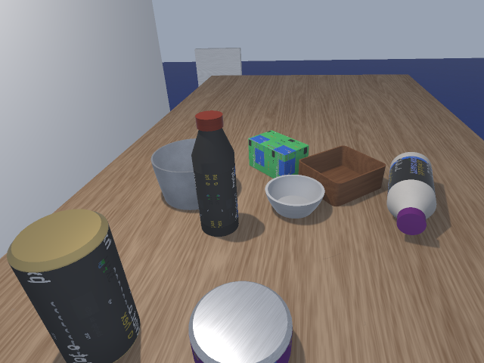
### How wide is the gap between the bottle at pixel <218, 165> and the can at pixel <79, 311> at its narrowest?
around 127 mm

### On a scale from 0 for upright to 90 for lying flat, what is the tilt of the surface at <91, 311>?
around 0°

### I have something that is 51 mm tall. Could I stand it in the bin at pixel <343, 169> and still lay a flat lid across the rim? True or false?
false

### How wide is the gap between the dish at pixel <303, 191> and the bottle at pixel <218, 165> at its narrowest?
around 43 mm

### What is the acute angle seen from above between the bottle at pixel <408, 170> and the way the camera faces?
around 25°

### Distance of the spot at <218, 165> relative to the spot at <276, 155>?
around 163 mm

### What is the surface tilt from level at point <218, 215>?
around 90°

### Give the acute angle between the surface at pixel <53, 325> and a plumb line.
around 0°

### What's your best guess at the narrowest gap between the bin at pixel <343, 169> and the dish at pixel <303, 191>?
around 6 mm

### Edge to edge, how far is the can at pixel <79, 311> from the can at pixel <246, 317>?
around 51 mm

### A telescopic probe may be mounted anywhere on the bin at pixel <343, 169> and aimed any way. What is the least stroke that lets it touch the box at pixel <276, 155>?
around 6 mm

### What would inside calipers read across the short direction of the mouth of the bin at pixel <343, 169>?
around 84 mm

